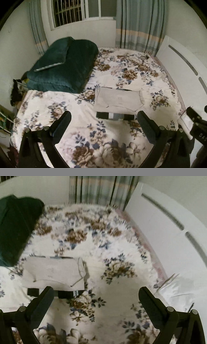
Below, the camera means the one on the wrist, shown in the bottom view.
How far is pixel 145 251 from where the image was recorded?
728 millimetres

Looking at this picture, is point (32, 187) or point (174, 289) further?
point (32, 187)

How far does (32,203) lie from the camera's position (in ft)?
2.131

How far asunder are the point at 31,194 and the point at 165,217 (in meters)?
1.618

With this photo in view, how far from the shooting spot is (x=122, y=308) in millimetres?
474

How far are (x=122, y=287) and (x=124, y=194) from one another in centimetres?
116.6

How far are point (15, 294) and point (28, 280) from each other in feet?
0.512

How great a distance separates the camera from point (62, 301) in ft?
1.420

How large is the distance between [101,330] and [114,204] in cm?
135.3

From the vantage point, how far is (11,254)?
1.388ft

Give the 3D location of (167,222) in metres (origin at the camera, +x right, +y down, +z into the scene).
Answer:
(0.516, -0.292, 0.654)

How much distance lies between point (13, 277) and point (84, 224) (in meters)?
0.660

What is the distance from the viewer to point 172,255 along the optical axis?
0.634 m

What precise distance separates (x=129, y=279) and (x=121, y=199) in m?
1.099

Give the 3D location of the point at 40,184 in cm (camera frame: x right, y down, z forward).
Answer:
(-81.0, -99.4, 87.3)

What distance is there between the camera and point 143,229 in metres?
0.927

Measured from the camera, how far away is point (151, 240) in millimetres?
838

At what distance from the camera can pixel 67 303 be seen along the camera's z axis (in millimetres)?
434

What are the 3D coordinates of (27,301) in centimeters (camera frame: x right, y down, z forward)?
(-37.1, 21.2, 37.1)

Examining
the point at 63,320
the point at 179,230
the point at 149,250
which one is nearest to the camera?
the point at 63,320

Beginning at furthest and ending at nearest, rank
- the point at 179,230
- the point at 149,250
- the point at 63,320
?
the point at 149,250, the point at 179,230, the point at 63,320

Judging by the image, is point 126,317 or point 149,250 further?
point 149,250

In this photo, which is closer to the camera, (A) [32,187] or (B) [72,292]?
(B) [72,292]
